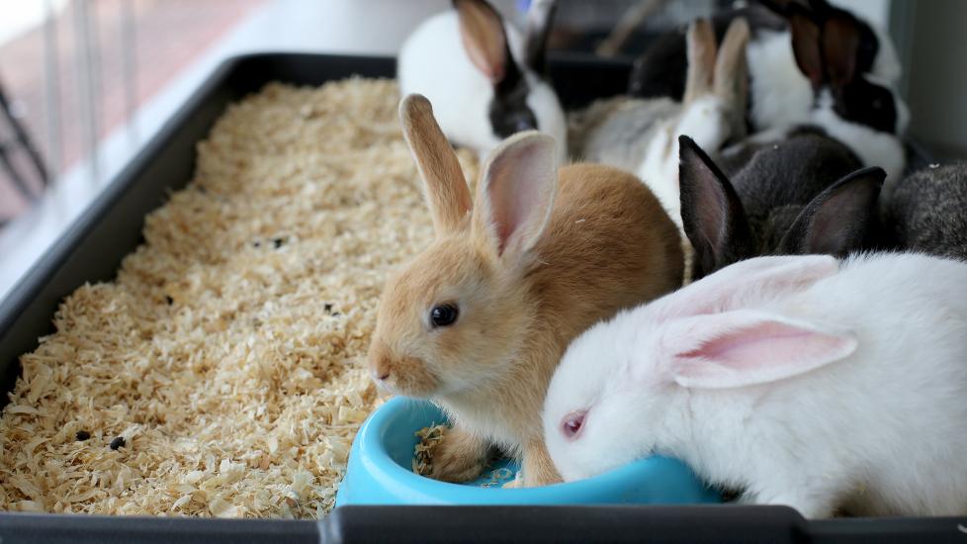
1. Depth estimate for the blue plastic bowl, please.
Approximately 0.636 metres.
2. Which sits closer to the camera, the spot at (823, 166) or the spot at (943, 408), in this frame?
The spot at (943, 408).
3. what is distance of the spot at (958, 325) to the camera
Approximately 0.620 metres.
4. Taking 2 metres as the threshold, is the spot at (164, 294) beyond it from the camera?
No.
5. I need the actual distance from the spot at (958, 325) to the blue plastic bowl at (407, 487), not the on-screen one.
Approximately 0.226 metres.
